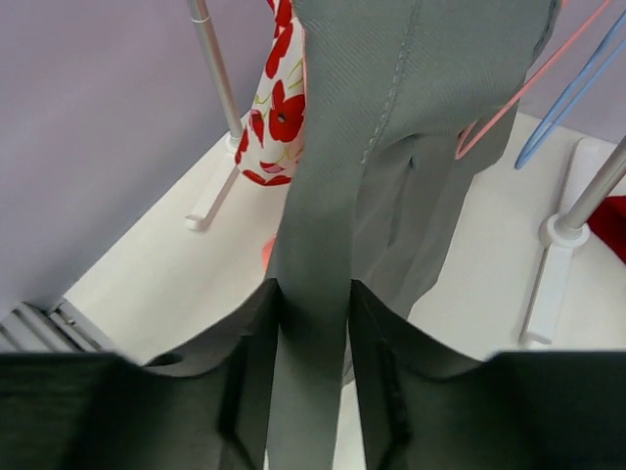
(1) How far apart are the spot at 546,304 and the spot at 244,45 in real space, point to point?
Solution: Roughly 662 mm in a straight line.
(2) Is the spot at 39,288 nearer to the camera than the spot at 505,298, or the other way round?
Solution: That would be the spot at 505,298.
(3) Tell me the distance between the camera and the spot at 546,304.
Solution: Depth: 489 mm.
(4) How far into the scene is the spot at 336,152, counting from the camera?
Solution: About 117 mm from the camera.
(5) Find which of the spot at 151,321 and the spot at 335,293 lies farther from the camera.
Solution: The spot at 151,321 is more distant.
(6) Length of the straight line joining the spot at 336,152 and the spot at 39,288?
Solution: ~668 mm
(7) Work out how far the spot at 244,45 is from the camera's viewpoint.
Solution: 715 mm from the camera.
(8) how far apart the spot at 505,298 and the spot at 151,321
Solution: ~500 mm
